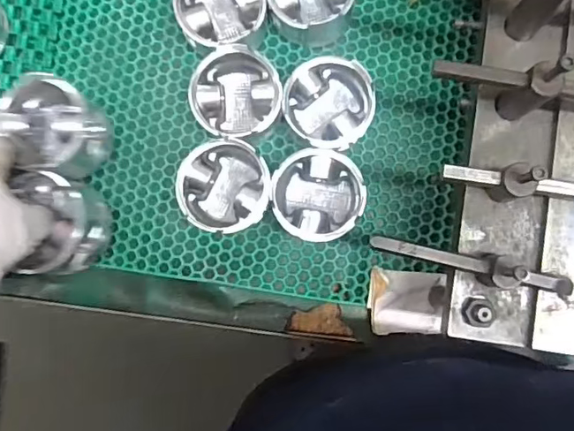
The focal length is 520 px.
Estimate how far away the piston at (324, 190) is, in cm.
45.6
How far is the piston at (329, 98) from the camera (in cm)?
46.0
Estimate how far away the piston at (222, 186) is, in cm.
45.5
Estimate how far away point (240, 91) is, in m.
0.43
